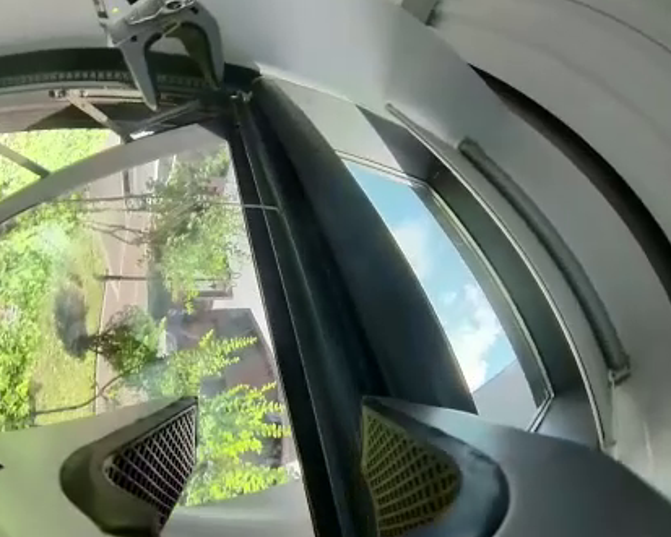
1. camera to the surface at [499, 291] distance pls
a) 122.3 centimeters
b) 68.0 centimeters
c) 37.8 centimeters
b
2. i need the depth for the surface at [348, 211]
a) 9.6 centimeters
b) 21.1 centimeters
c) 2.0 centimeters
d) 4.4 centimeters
b
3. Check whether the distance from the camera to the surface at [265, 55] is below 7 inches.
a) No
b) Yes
a
